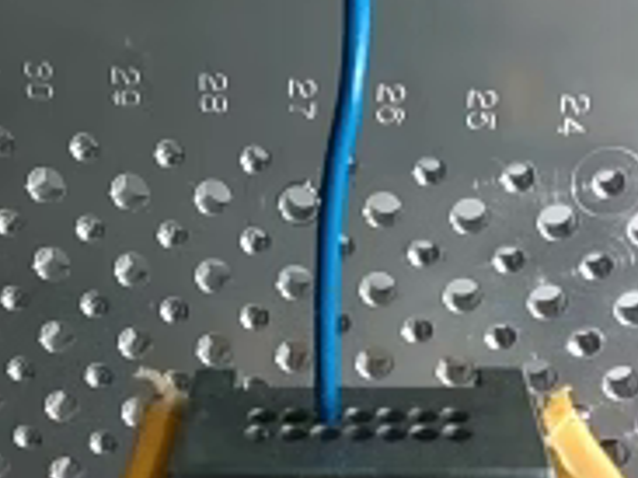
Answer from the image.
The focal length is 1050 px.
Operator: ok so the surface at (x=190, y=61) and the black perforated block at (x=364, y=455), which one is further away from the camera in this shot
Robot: surface at (x=190, y=61)
